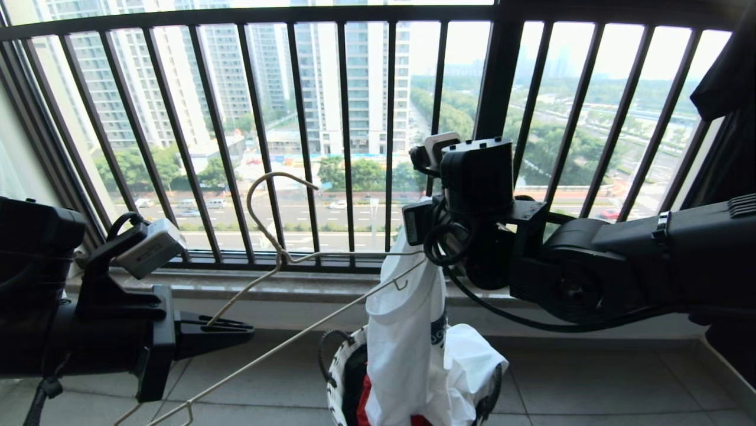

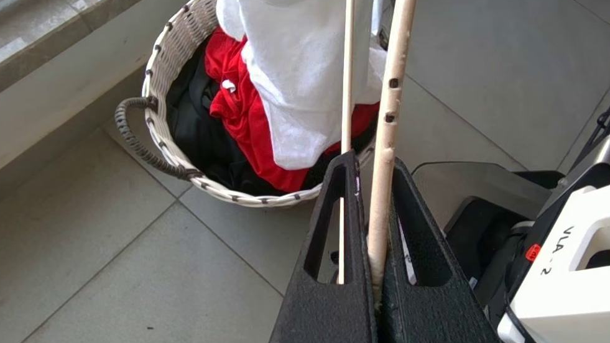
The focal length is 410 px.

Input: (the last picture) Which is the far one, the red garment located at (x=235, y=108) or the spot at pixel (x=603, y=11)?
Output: spot at pixel (x=603, y=11)
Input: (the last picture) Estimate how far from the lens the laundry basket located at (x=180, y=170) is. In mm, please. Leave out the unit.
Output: 520
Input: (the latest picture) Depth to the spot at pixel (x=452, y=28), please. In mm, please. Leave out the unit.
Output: 1081
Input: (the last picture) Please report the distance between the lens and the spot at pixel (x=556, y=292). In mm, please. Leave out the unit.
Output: 334
